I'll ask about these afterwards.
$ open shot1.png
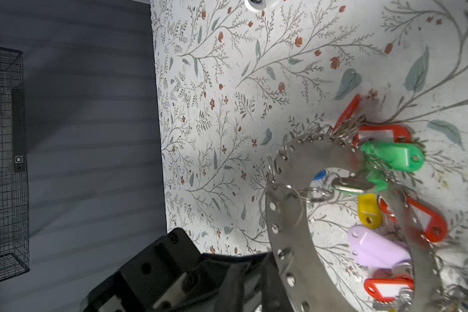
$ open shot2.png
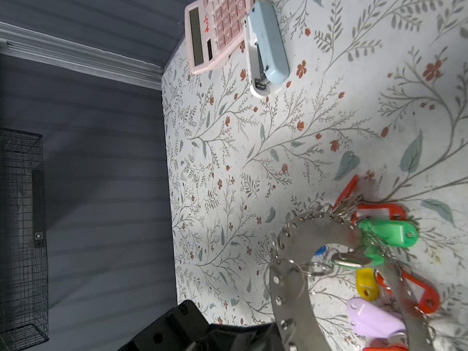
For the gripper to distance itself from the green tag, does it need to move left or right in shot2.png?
Left
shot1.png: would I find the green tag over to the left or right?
Right
